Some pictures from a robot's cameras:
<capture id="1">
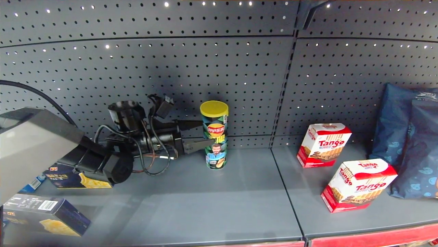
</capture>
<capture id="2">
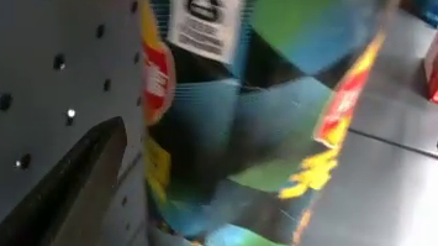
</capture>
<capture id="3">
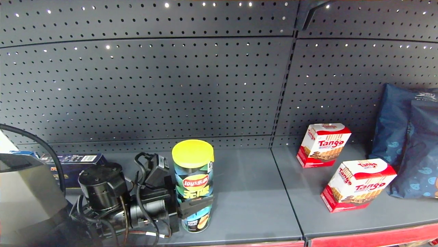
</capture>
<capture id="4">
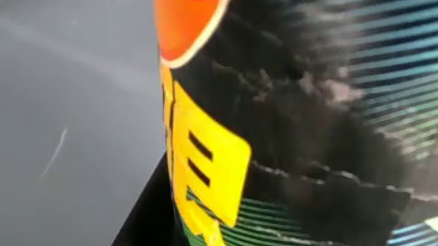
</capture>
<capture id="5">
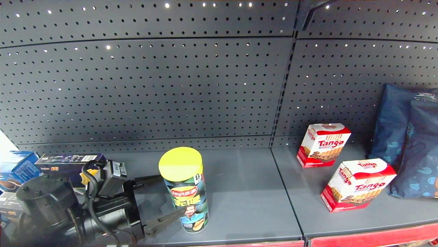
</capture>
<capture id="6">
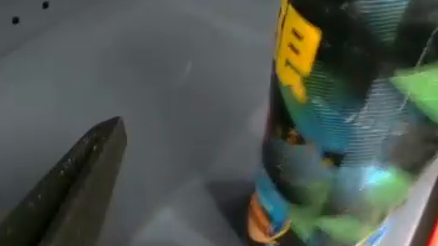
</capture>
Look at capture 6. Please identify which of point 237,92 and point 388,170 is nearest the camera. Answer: Point 388,170 is closest.
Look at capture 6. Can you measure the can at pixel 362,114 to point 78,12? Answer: Just about 24.4 cm.
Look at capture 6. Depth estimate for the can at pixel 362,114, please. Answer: Approximately 9.2 cm.
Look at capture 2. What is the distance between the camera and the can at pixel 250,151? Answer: Depth: 10.9 cm.
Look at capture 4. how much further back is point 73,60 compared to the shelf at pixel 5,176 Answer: by 6.1 cm
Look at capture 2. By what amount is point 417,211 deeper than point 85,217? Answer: It's 18.0 cm deeper.
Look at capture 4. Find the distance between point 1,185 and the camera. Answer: Looks like 18.0 cm.
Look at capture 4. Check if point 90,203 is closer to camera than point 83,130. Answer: yes
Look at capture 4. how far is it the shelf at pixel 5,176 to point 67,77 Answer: That's roughly 7.0 cm.
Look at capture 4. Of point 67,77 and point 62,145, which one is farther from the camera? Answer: It's point 67,77.
